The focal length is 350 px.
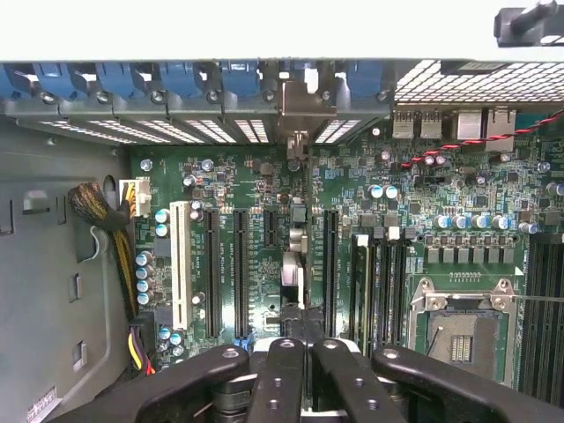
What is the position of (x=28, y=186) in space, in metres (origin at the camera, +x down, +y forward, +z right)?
(-0.013, 0.148, -0.109)

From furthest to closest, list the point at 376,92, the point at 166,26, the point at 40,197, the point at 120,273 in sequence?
the point at 120,273, the point at 40,197, the point at 376,92, the point at 166,26

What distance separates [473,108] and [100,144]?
222mm

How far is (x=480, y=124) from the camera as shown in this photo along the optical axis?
204mm

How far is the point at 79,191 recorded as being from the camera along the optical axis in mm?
171

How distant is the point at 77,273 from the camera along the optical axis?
18.5 centimetres

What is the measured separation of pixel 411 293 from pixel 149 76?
0.210 m

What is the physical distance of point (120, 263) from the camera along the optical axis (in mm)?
227

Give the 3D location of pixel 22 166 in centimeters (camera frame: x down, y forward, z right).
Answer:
(-2.1, 14.5, -10.9)

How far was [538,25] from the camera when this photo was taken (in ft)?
0.273

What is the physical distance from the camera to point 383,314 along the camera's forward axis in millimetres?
241

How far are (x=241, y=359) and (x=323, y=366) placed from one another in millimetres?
23

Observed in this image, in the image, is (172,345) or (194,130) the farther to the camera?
(172,345)

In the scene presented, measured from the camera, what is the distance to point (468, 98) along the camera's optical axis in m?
0.186

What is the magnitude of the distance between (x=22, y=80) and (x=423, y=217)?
226 mm

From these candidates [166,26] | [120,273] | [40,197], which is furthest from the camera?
[120,273]

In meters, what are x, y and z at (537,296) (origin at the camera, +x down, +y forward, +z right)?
(0.056, 0.240, 0.179)

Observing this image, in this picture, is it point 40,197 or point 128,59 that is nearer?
point 128,59

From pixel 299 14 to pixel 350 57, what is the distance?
16mm

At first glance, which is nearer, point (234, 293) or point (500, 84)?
point (500, 84)

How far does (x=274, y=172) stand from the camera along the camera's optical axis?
235 millimetres

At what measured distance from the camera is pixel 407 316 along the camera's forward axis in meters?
0.242

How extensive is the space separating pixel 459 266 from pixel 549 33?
0.605ft
